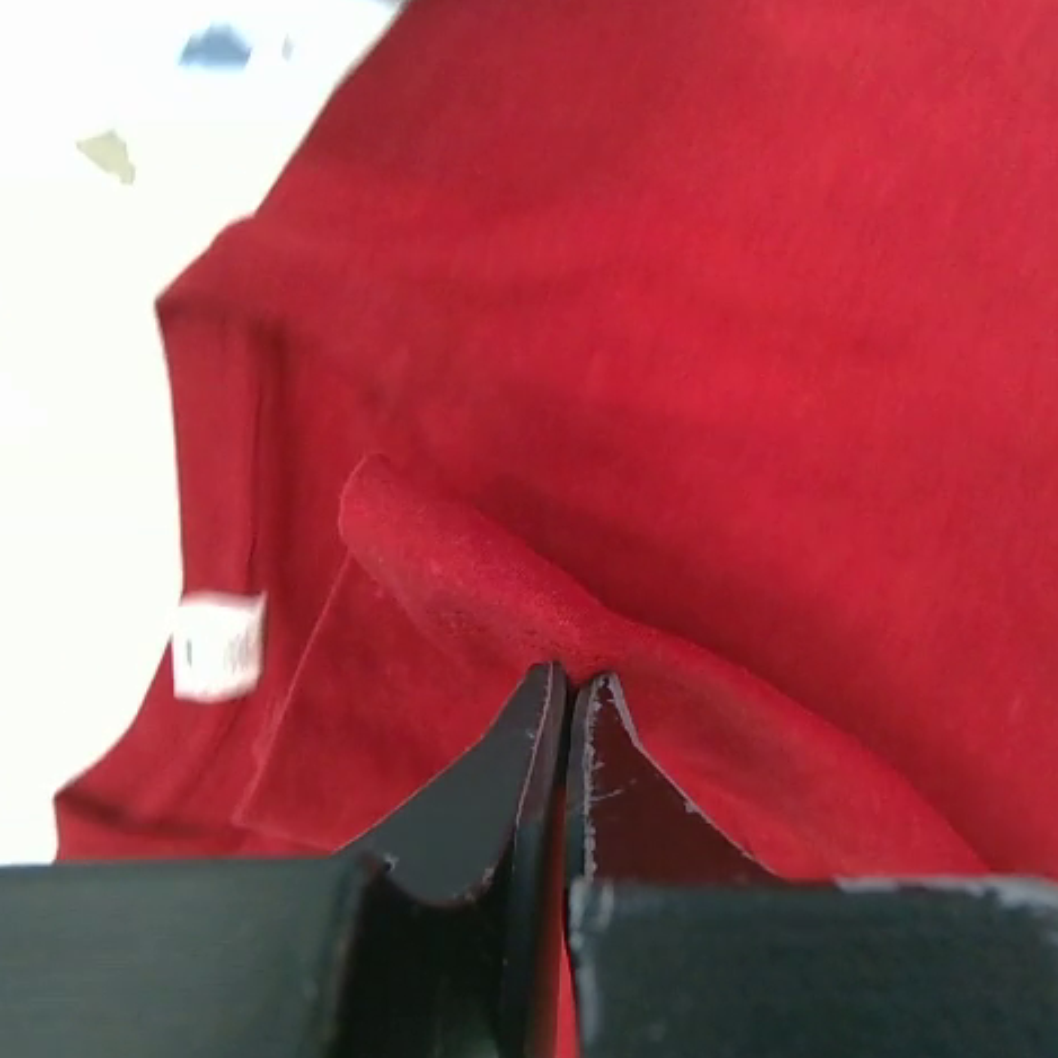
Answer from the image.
the red cloth at (829,366) camera distance - 0.213 m
the white label at (217,637) depth from viewpoint - 0.222 m
the white label at (217,637) width across - 0.022 m
